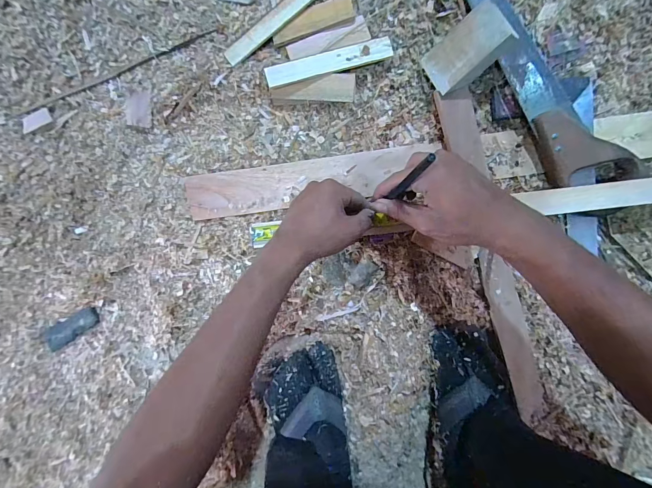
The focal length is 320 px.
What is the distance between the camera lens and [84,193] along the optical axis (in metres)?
0.410

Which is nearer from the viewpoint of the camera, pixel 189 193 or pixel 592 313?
pixel 592 313

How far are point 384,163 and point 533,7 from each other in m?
0.253

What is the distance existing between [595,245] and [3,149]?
0.764 m

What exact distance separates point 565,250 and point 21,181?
1.981 ft

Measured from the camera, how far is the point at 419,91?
395 millimetres

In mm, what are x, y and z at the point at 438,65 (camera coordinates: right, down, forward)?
(131, -208, 370)

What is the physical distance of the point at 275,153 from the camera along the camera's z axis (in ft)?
1.339

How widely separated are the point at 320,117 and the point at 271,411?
0.383m

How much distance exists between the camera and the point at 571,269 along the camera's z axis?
25.7 centimetres

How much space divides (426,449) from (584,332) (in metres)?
0.292

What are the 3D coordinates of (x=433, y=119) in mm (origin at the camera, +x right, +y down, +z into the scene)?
(135, -156, 398)

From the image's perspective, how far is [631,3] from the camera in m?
0.385

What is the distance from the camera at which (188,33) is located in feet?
1.302

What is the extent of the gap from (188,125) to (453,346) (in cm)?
44.9

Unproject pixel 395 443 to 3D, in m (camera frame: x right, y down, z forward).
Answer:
(0.091, 0.261, 0.414)

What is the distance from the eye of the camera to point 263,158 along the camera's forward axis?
408 mm

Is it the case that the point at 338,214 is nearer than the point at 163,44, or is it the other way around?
the point at 338,214

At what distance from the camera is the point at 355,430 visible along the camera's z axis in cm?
41.1

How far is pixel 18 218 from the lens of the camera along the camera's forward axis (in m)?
0.402

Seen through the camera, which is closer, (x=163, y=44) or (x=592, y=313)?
(x=592, y=313)
